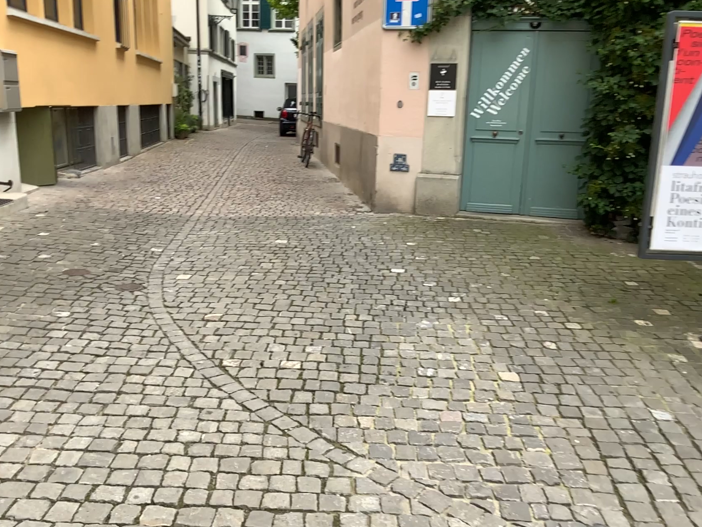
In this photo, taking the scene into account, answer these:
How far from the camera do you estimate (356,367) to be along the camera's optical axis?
359cm

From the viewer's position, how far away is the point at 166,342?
3.81 m

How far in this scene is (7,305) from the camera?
4.16 meters

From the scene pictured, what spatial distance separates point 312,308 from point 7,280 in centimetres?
216

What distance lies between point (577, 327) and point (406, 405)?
5.43 feet

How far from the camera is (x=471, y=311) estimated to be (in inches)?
178

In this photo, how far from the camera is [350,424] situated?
300cm

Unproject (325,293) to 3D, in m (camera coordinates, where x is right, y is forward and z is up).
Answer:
(-0.19, 4.83, -0.22)

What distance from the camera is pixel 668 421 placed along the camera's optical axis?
3177 mm

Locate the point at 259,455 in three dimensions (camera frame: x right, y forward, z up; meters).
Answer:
(-0.37, 2.70, -0.78)

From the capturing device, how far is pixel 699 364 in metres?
3.83

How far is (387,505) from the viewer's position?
7.96 ft

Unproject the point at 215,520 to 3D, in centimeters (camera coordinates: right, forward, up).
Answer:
(-46, 226, -88)

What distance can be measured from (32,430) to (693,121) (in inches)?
148

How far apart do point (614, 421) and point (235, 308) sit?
8.08 feet

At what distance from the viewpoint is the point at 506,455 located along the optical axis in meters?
2.82

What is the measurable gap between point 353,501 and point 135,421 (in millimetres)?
1071
